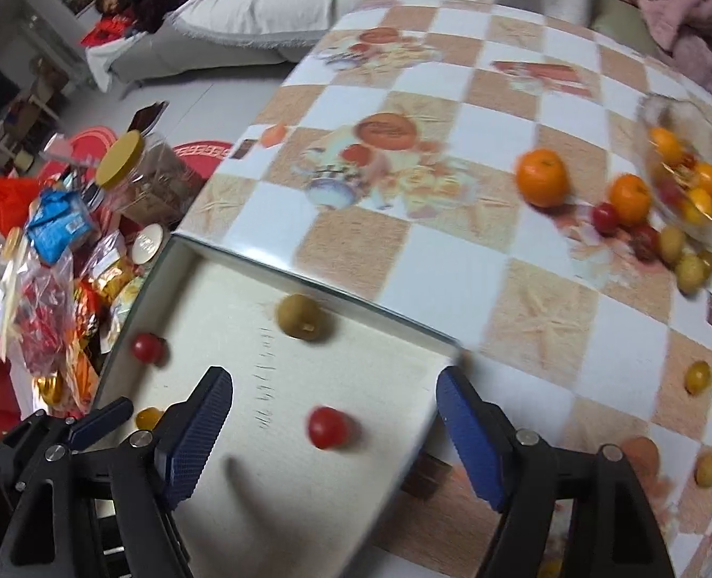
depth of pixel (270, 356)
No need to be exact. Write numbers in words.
one hundred ninety-five millimetres
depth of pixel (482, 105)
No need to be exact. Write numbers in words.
two hundred twenty-nine millimetres
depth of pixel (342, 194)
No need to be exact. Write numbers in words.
two hundred thirty millimetres
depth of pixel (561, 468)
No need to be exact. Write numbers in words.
sixty-five millimetres
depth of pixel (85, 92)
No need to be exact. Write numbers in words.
two thousand five hundred forty-four millimetres
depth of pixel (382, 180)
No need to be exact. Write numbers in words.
two hundred twenty-six millimetres
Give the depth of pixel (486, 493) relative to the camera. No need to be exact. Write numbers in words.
seventy millimetres
